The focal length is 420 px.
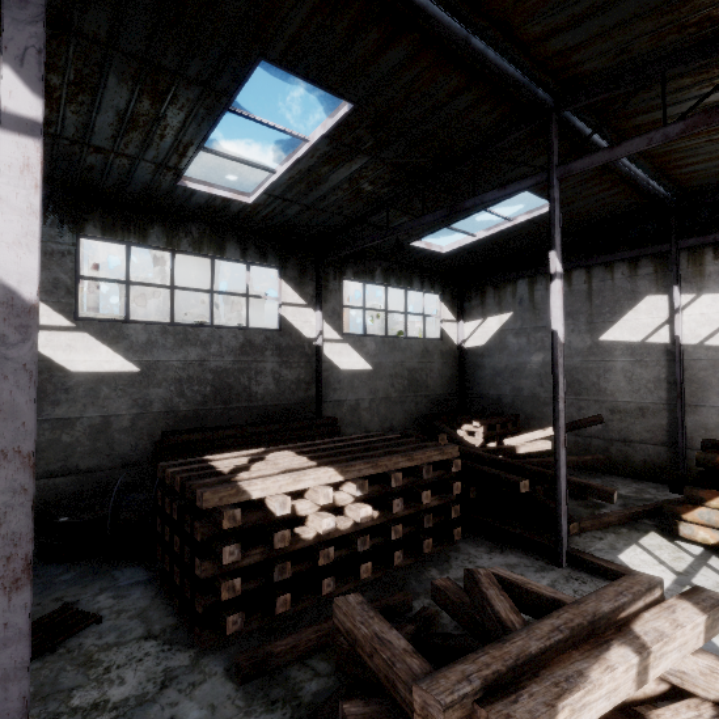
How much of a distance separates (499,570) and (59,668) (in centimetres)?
540

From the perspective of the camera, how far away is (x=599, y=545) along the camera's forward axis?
887 centimetres

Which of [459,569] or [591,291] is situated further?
[591,291]

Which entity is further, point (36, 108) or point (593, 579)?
point (593, 579)

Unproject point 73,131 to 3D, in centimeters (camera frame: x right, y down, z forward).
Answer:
(-543, -434, 767)

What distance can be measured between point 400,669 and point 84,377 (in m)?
9.89

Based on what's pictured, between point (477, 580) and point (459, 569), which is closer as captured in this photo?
point (477, 580)

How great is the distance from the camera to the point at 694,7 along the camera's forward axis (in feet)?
18.8

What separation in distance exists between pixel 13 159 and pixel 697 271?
15986 mm

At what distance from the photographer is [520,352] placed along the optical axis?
55.8 feet

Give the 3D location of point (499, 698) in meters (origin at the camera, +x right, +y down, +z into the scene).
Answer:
(0.74, 1.81, 2.31)

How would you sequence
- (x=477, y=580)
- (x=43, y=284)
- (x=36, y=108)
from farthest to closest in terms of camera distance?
(x=43, y=284)
(x=477, y=580)
(x=36, y=108)

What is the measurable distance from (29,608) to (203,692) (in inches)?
112

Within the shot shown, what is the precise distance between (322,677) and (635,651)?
3.69 metres

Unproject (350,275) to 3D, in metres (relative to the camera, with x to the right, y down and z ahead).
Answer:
(-0.36, -3.06, 15.11)

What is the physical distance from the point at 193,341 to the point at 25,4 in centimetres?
911

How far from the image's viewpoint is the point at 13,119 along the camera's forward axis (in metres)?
2.80

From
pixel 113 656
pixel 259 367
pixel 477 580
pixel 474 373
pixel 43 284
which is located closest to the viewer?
pixel 477 580

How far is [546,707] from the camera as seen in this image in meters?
2.27

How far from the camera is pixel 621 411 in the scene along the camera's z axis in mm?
14317

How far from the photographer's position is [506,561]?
319 inches

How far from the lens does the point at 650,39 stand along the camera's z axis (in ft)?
20.8

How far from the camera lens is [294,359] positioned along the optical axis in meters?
13.5
